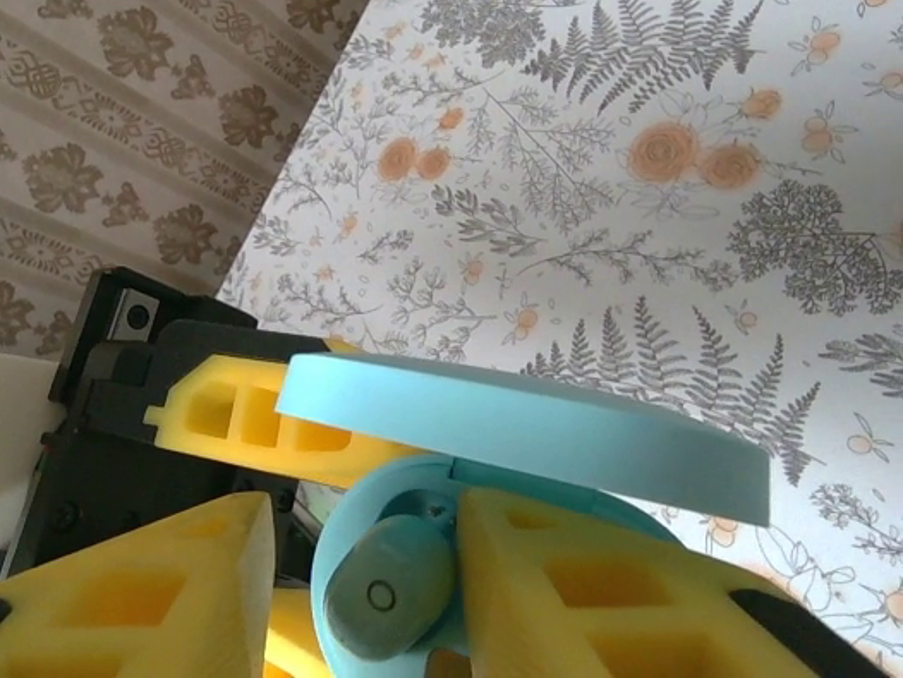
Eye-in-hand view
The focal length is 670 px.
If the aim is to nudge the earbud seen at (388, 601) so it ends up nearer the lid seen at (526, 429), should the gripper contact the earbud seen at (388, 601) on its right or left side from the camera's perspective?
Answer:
left
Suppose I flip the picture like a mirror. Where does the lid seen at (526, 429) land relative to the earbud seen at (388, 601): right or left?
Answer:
left
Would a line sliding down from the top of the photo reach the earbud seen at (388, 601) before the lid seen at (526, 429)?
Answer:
no
